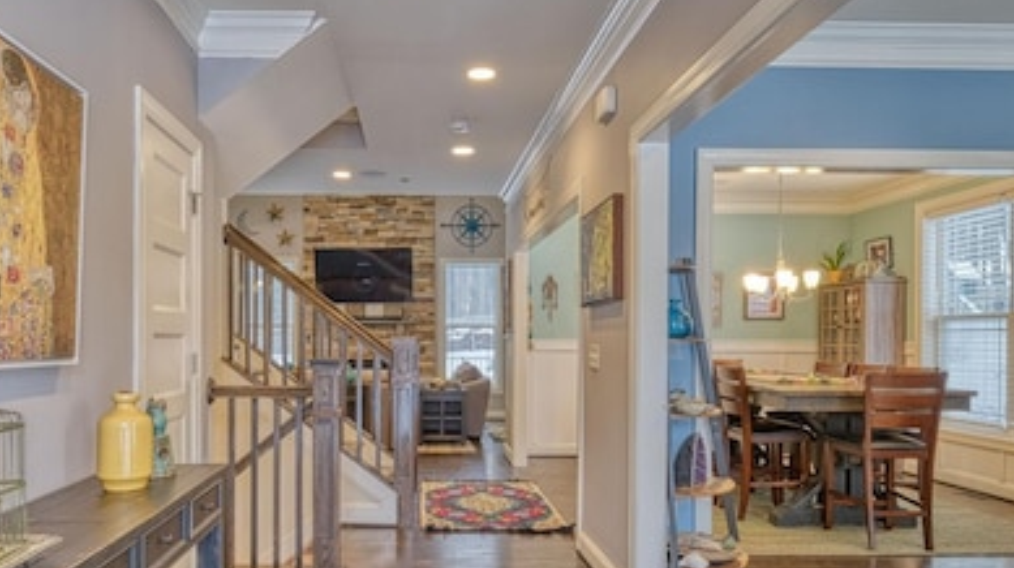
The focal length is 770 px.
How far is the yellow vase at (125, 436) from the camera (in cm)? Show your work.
Edge pixels: (125, 390), (125, 493)
Real size ≈ 29.8 cm
Apparent size = 493 - 390 = 103 px
Distance = focal length · real size / apparent size = 770 · 29.8 / 103 = 222.8 cm
